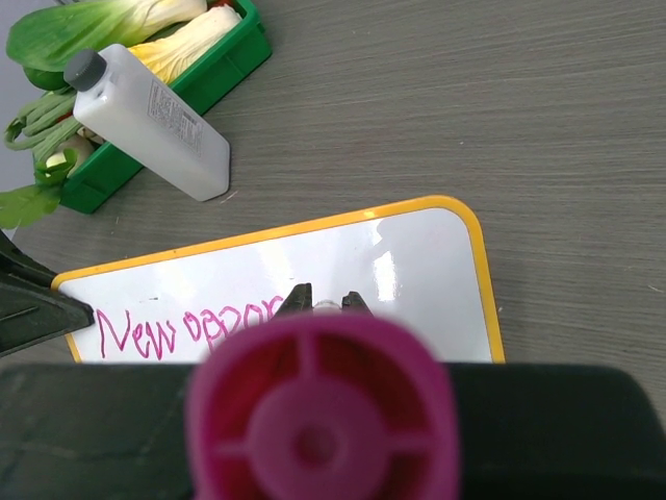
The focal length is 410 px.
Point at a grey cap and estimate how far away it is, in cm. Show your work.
Pixel: (84, 70)
Edges: (70, 84), (99, 54)
Size in the image = sqrt((99 - 70)**2 + (84 - 54)**2) = 42 px
Physical size ~ 3.4 cm
Distance from the camera = focal length * physical size / size in the image = 410 * 3.4 / 42 = 33.2 cm
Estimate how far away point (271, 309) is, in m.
0.228
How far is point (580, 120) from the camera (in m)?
0.318
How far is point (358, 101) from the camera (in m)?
0.425
